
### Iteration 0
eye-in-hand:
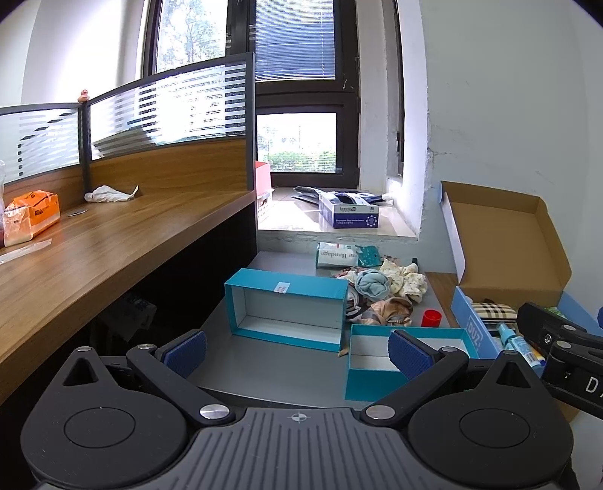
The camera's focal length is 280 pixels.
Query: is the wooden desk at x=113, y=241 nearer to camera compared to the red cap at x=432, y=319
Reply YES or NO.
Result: YES

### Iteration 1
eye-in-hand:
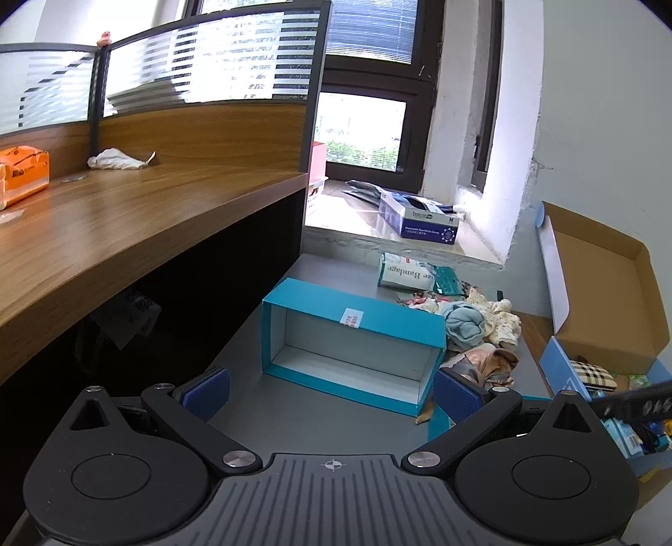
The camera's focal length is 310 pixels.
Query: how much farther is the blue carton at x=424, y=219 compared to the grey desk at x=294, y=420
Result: 34.3 cm
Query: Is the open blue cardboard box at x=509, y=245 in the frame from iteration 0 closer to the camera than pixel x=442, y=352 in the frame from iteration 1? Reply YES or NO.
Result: NO
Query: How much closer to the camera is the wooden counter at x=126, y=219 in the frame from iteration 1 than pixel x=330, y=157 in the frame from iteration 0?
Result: 126.6 cm
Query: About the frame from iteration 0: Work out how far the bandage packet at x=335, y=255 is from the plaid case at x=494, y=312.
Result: 34.7 cm
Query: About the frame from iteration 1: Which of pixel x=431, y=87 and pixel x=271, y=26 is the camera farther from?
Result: Pixel x=431, y=87
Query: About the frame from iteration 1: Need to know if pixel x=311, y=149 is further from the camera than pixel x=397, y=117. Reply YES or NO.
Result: NO
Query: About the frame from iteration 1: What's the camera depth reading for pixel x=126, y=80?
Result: 50.3 cm
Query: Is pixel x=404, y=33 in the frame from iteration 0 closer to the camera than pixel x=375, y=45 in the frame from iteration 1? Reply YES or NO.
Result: YES
